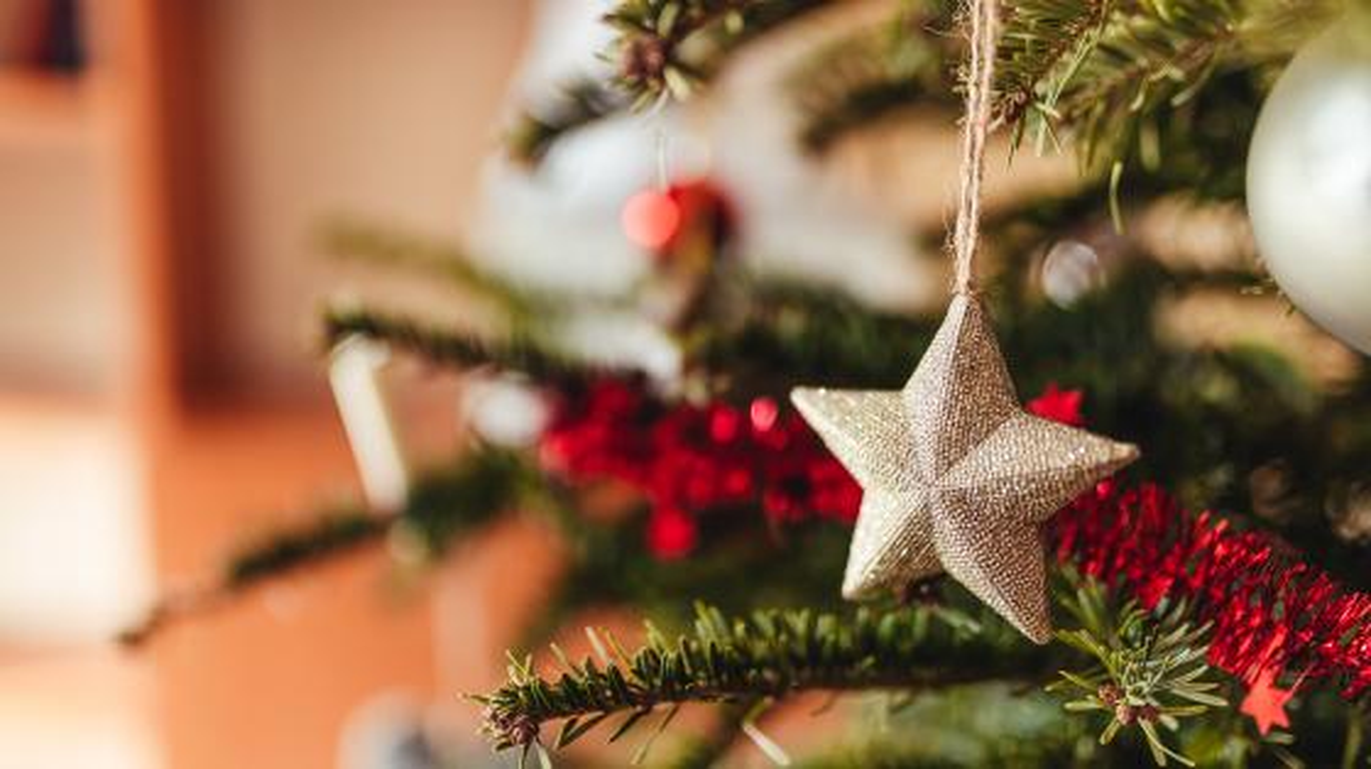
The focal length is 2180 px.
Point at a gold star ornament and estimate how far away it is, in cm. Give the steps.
Position in the image: (958, 473)
Edge pixels: (907, 385), (1051, 635)
Size in the image = √((1051 - 907)² + (635 - 385)²) = 289 px
Real size ≈ 6.3 cm
Distance from the camera = focal length · real size / size in the image = 2180 · 6.3 / 289 = 47.5 cm
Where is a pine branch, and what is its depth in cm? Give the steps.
Position in the image: (755, 664)
Edge pixels: (481, 699), (1039, 650)
Size in the image = √((1039 - 481)² + (699 - 650)²) = 560 px
Real size ≈ 13.0 cm
Distance from the camera = focal length · real size / size in the image = 2180 · 13.0 / 560 = 50.6 cm
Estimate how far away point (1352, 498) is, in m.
0.559
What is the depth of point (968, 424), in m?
0.473
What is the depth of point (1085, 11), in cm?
46.6
